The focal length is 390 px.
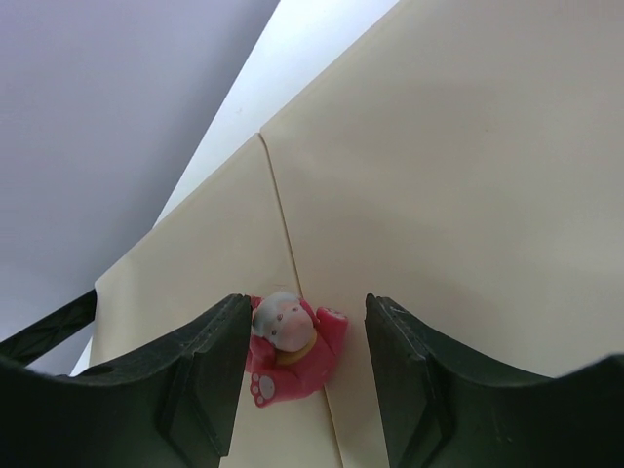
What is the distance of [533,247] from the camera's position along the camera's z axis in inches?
5.42

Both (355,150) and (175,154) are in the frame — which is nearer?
(355,150)

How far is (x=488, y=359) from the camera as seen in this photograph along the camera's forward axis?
0.257 feet

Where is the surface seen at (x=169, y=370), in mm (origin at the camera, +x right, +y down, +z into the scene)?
(-24, 24, 66)

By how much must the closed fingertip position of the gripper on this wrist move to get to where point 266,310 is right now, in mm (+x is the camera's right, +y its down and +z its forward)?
(-14, 11, -2)

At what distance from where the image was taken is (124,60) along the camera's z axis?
342mm

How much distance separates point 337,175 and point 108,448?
174 millimetres

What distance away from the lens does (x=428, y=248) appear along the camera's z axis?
0.163 meters

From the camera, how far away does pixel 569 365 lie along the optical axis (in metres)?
0.122

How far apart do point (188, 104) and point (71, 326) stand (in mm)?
235

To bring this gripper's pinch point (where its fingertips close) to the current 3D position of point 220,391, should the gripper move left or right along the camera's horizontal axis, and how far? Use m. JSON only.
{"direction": "left", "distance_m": 0.019}

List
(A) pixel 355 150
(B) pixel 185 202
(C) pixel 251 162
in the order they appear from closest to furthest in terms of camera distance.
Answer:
1. (A) pixel 355 150
2. (C) pixel 251 162
3. (B) pixel 185 202

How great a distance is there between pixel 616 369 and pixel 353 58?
0.229 m

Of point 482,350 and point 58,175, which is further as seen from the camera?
point 58,175

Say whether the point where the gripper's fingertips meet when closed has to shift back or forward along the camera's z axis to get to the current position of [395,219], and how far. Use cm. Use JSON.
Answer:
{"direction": "forward", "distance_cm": 2.7}

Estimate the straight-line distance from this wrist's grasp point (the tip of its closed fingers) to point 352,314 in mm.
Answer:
39

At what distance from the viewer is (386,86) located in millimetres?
206

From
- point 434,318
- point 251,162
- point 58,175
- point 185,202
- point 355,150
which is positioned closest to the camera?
point 434,318

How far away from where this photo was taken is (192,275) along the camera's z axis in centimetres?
26.3

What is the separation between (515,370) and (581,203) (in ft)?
0.301

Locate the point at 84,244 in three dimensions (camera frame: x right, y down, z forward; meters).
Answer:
(-0.237, 0.012, 0.400)

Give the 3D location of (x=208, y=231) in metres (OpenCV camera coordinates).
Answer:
(-0.071, -0.001, 0.268)

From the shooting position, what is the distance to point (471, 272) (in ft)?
0.488

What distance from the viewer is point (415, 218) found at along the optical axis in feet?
0.559

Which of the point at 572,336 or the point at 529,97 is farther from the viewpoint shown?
the point at 529,97

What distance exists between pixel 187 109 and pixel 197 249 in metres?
0.191
